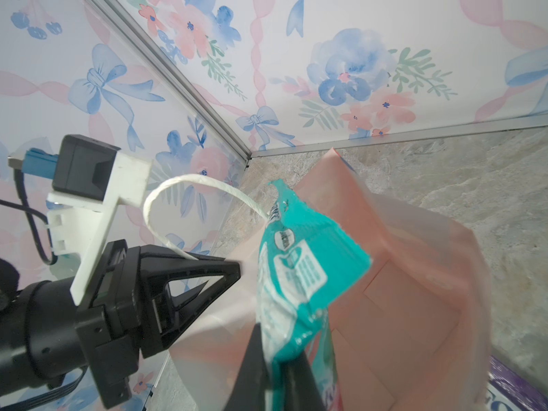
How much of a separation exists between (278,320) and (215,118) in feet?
2.255

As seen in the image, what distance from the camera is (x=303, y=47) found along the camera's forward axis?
0.425 m

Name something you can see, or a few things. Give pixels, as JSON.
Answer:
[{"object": "teal packet", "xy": [292, 271]}]

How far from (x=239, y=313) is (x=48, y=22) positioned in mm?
591

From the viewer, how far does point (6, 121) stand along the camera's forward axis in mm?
384

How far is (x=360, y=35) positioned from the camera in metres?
0.374

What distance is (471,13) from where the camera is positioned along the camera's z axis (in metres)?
0.306

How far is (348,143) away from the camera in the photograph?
553 millimetres

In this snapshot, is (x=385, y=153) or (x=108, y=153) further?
(x=385, y=153)

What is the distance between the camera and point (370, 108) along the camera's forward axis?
1.575 ft

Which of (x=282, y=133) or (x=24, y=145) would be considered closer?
(x=24, y=145)

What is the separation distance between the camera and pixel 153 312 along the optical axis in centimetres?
16.4

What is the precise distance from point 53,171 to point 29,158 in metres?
0.013

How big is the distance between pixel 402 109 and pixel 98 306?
533 millimetres

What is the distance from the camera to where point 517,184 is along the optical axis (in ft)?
1.087

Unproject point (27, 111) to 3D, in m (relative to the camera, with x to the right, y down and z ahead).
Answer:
(-0.426, -0.154, 0.403)

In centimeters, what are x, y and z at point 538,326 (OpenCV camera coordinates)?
(30.4, 12.9, 26.1)

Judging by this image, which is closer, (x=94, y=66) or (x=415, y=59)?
(x=415, y=59)
